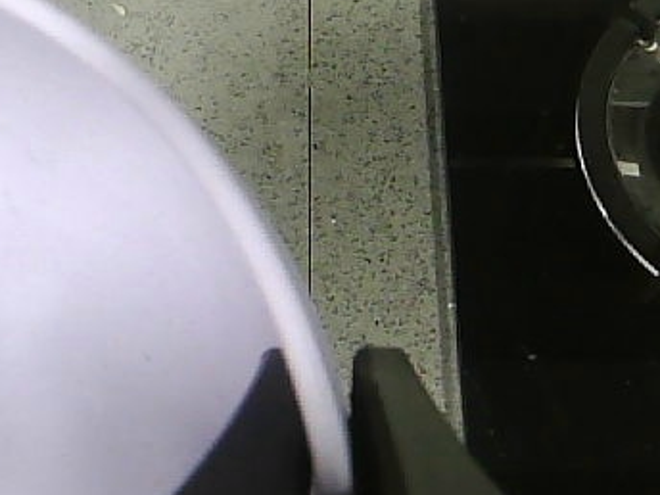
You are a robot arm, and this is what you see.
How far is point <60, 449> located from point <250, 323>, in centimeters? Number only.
3.9
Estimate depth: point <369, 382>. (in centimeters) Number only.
10.7
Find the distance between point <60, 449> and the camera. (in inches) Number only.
5.8
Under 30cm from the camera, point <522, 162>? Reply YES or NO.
NO
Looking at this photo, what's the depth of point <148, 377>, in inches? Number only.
5.6
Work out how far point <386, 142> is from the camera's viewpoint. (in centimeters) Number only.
42.9
